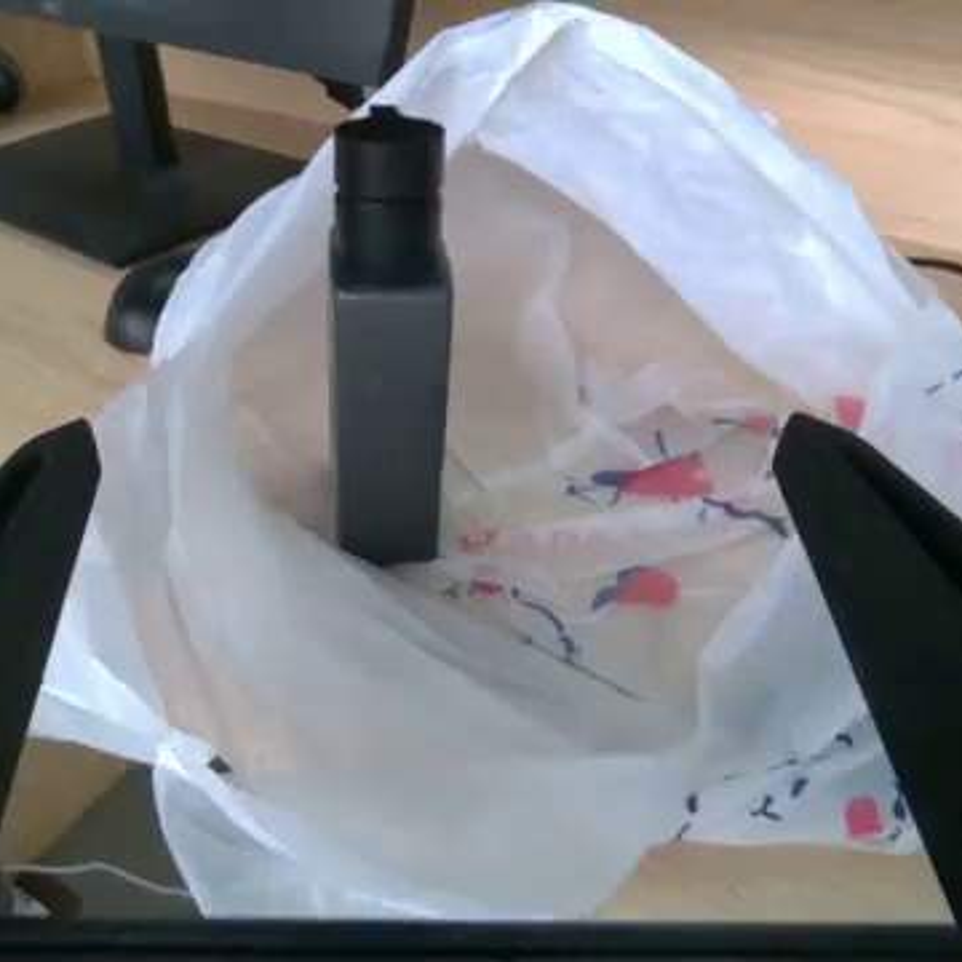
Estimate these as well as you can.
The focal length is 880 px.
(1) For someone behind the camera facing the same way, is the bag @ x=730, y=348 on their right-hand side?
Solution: yes
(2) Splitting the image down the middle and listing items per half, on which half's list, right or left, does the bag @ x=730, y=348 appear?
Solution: right
